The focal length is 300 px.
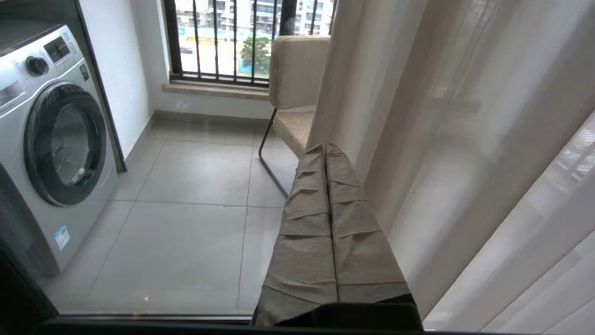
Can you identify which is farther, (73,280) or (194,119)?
(194,119)

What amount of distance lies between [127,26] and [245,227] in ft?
4.020

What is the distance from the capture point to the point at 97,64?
129.1 cm

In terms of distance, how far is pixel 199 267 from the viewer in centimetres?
131.8

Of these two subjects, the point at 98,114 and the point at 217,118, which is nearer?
the point at 98,114

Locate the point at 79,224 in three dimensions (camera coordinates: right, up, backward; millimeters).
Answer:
(-925, -216, -1237)

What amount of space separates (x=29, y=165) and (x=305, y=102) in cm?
125.6

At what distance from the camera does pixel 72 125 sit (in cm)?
113.1

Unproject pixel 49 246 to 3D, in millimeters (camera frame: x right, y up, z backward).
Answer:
(-912, -266, -1071)

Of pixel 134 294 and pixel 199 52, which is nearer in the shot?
pixel 134 294

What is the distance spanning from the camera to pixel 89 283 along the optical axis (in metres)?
1.197

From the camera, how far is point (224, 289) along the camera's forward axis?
126.2cm

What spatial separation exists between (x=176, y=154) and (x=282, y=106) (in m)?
0.721

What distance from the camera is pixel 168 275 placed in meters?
1.268

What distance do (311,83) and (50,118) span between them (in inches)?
46.69

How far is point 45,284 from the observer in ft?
3.672

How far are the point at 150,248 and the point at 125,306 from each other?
266 millimetres

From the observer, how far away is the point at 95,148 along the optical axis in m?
1.284

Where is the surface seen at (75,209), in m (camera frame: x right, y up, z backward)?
(-0.910, -0.148, -1.192)

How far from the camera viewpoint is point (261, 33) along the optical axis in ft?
6.186

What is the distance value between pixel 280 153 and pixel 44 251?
126.9 cm
